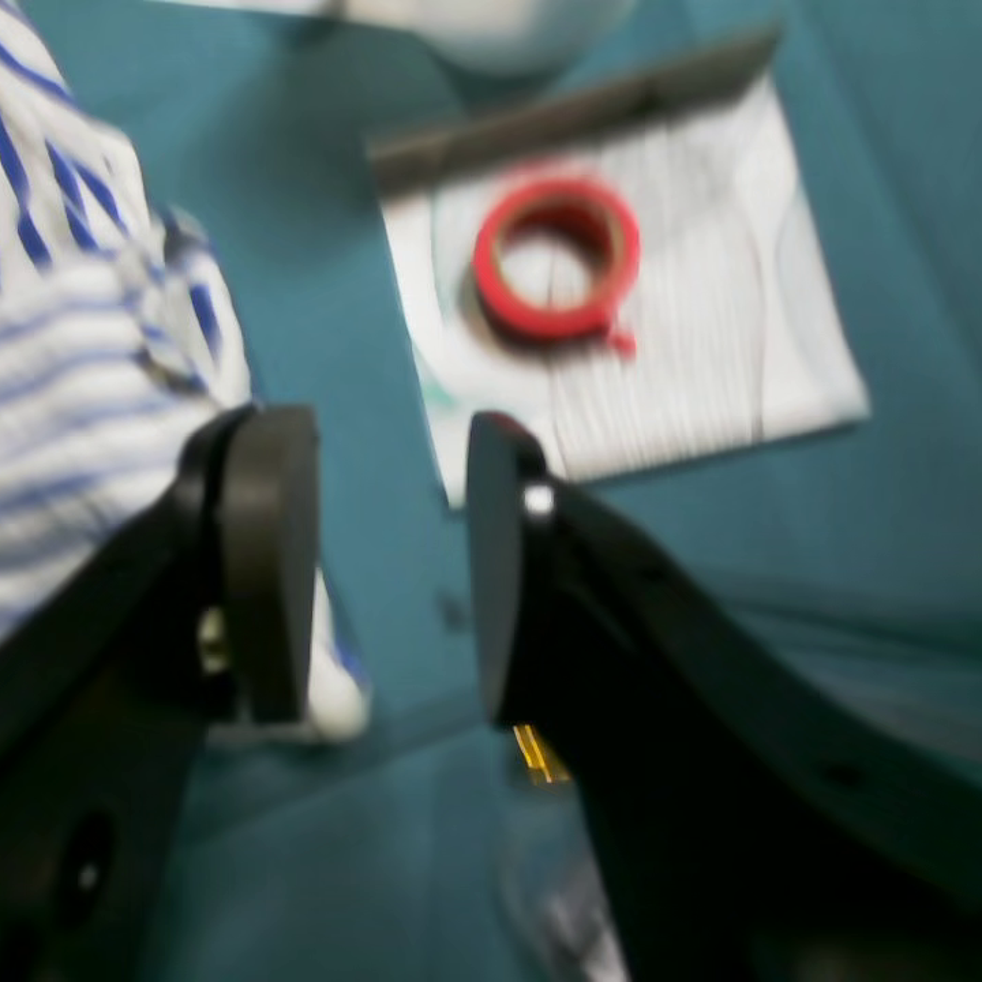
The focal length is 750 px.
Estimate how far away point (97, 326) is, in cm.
21.8
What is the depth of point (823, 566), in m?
0.208
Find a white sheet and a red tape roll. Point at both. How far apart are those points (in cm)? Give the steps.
White sheet: at (628, 313), depth ≈ 22.0 cm
Red tape roll: at (554, 259), depth ≈ 22.2 cm
Gap across the image ≈ 2.7 cm
Depth gap = 22.2 − 22.0 = 0.2 cm
Straight-line distance = √(gap across the image² + depth gap²) = √(2.7² + 0.2²) = 2.7 cm
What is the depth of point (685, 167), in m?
0.222
